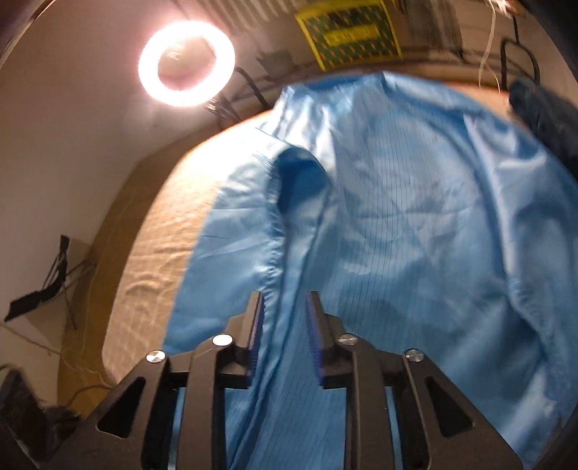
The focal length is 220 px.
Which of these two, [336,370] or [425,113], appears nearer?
[336,370]

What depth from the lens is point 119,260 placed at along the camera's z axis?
1.23m

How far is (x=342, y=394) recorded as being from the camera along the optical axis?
14.1 centimetres

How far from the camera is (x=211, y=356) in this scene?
0.07 m

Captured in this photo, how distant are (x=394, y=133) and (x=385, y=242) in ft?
0.54

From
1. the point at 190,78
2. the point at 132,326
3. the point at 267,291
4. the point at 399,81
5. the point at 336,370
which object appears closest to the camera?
the point at 336,370

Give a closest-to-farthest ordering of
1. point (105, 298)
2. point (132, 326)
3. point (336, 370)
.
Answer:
point (336, 370)
point (132, 326)
point (105, 298)

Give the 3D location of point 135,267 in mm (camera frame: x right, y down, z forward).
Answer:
(-336, 62, 415)

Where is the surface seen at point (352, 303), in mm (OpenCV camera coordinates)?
(58, 54, 176)

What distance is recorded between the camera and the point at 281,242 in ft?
0.77

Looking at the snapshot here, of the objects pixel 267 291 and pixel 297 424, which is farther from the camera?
pixel 267 291

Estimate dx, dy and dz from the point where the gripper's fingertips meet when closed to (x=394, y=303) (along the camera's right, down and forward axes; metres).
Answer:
(0.089, 0.016, 0.031)

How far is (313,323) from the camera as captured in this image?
9.6 cm

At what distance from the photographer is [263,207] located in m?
0.28

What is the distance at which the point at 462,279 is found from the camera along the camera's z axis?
140 mm

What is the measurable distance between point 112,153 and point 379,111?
2.80m

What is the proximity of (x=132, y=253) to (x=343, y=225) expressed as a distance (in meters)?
0.51

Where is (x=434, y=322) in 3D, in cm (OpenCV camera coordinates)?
(11.9, 6.5, 13.7)

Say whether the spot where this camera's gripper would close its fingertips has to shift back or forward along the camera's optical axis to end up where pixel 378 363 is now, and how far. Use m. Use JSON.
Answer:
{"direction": "back", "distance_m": 0.060}

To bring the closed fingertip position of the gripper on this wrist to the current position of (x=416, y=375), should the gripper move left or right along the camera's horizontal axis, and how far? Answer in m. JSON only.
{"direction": "right", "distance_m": 0.049}

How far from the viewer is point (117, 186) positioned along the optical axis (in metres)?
2.03

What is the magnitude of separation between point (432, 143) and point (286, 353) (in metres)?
0.29

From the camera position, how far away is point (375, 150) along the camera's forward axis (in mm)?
245

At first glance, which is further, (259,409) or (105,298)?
(105,298)

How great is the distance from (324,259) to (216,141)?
452 millimetres

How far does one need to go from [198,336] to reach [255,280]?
0.320ft

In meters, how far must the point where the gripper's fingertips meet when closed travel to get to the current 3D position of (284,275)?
0.09
